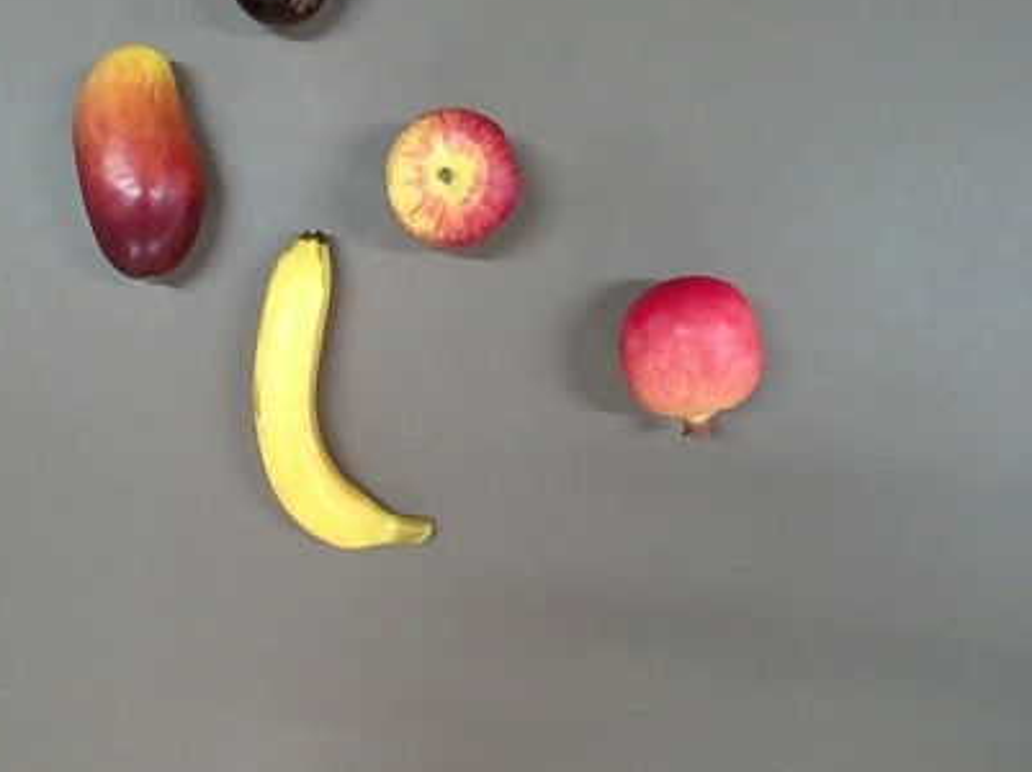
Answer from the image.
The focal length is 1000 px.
Question: With pixel rows counted downward from the top edge, which has the smaller row number, the apple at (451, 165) or the banana?
Answer: the apple

Question: A puck slides from the banana horizontally toward the left border of the image. Will it go over the image's central vertical line?
Answer: no

Question: Which of the banana or the apple survives longer if the picture is cropped downward from its top?
Answer: the banana

